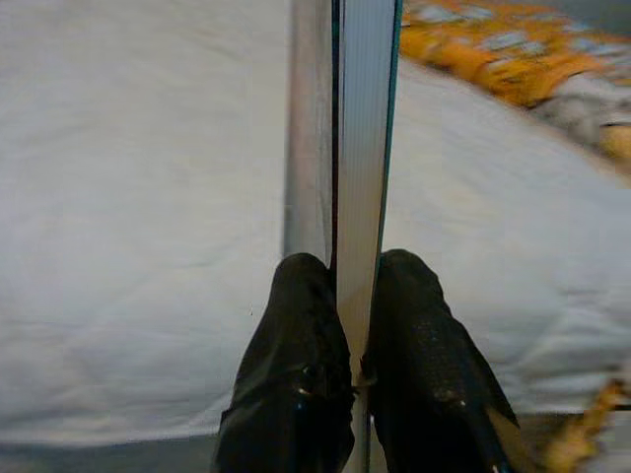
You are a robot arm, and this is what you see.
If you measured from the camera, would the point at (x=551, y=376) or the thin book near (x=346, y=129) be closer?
the thin book near (x=346, y=129)

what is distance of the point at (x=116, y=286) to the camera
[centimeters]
33.1 cm

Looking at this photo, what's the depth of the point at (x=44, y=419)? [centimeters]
29.8 cm

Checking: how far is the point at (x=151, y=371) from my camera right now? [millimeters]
312 mm

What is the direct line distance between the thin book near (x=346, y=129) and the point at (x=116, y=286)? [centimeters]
31.7 cm

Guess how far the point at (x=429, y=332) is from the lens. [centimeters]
6.6 cm

